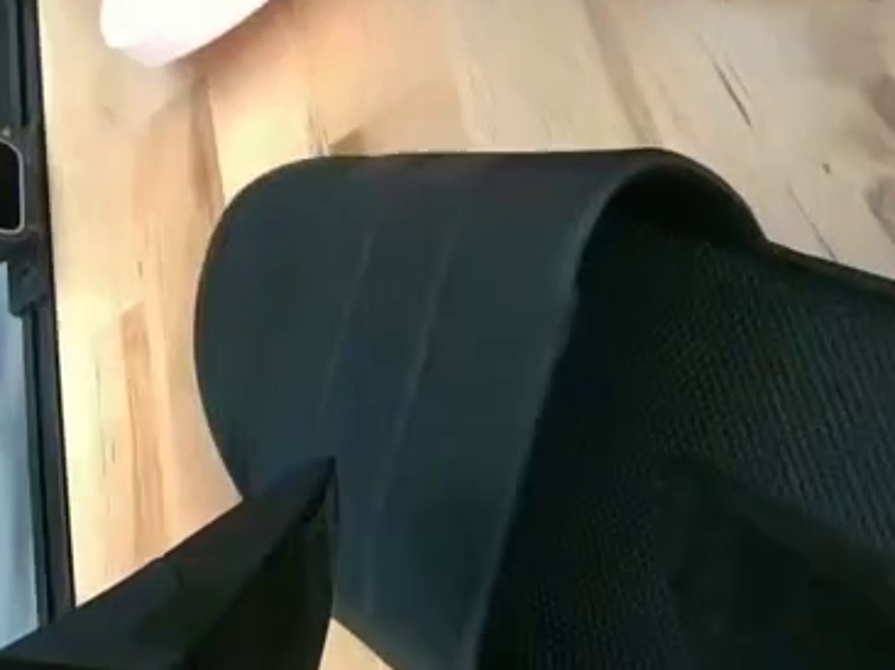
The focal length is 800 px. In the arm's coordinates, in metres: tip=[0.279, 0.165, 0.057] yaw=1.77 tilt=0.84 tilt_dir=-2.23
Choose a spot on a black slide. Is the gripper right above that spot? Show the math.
Black slide: pixel (769, 546)
Going straight down, the gripper lands at: (511, 486)
Offset right in the image ~ 0.037 m
Offset up in the image ~ -0.008 m
Image right, in the arm's axes = (cos(yaw), sin(yaw)) = (cos(1.77), sin(1.77)) = (-0.198, 0.980)
Image up, in the arm's axes = (-sin(yaw), cos(yaw)) = (-0.980, -0.198)
Move = offset right * image right + offset up * image up = 0.037 * (-0.198, 0.980) + (-0.008) * (-0.980, -0.198) = (0.001, 0.038) m
Target = tip + move = (0.279, 0.165) + (0.001, 0.038) = (0.280, 0.203) m
Distance to move = sqrt(0.001**2 + 0.038**2) = 0.038 m
Lined up (within 0.02 m)? 0.038 >= 0.02, so no
